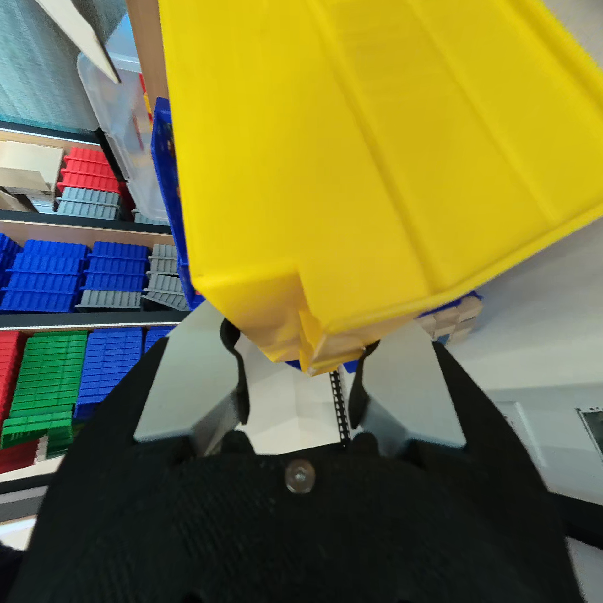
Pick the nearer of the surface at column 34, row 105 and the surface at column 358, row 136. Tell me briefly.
Should be the surface at column 358, row 136.
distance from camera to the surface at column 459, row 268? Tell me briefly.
5.7 cm from the camera.
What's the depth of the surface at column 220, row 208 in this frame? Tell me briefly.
6.2 cm, roughly.
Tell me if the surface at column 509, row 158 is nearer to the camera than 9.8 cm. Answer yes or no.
Yes.
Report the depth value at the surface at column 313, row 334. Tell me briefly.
Estimated at 7.7 cm.
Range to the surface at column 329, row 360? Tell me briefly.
Roughly 10.9 cm.
